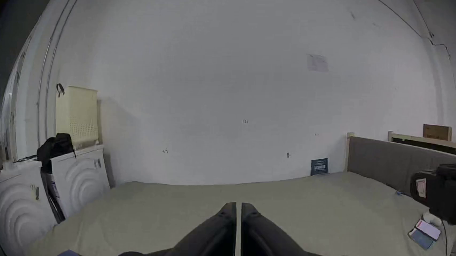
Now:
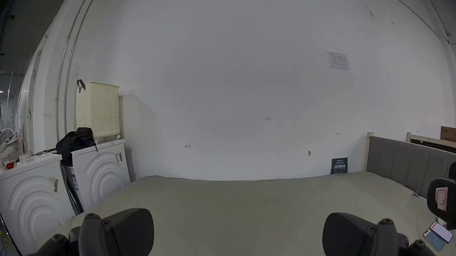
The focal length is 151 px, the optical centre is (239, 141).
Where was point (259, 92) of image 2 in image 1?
[236, 95]
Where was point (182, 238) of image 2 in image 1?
[159, 245]
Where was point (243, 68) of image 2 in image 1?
[220, 71]
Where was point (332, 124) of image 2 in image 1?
[311, 125]
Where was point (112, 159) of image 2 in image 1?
[90, 166]
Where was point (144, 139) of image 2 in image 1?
[123, 144]
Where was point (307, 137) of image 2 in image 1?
[285, 139]
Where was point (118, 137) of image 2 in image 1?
[97, 143]
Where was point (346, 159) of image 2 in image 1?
[326, 160]
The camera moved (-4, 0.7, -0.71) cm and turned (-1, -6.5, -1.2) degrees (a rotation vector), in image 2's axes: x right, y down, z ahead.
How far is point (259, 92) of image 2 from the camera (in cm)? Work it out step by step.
Same point in image 1: (236, 95)
Lens distortion: small
Without the rotation = (236, 95) rotated by (1, 6.5, 1.2) degrees = (254, 92)
Disparity in x = 254 - 259 = -5 px, too small to triangulate
Estimated depth: about 108.7 cm
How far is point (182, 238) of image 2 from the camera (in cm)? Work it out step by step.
Same point in image 1: (159, 245)
Lens distortion: too large to triangulate
Estimated depth: about 48.0 cm
